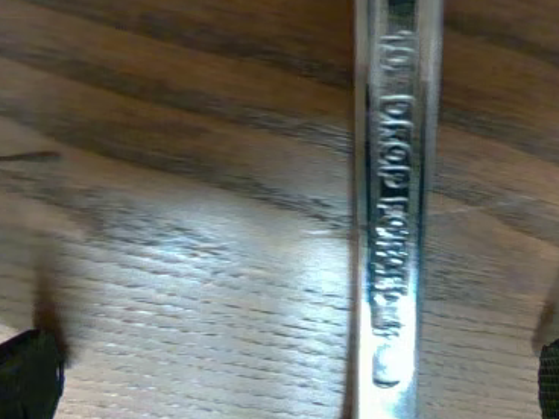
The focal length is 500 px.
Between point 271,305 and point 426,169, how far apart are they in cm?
3.9

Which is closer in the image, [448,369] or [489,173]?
[489,173]

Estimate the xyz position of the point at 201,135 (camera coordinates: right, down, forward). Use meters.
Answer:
(-0.012, -0.011, 0.074)

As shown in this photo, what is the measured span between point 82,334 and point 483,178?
0.08 m

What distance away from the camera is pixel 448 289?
3.56 inches

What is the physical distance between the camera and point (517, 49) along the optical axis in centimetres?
6.6

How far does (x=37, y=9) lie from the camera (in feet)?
0.21

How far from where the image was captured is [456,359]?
0.331ft

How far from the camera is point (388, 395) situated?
0.314 feet

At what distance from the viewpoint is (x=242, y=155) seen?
0.08m

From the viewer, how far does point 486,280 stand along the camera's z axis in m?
0.09

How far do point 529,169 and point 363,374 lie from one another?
48mm

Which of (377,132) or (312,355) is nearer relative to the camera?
(377,132)

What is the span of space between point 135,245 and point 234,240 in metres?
0.02

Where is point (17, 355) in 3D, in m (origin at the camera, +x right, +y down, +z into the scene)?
(-0.044, 0.025, 0.086)

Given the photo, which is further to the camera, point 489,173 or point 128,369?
point 128,369

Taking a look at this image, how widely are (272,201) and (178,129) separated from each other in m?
0.02

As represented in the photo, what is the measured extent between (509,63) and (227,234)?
5.1cm

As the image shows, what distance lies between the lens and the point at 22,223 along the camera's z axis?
0.08 meters

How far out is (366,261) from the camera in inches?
3.20

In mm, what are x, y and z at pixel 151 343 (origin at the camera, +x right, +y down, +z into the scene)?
(-25, 26, 99)
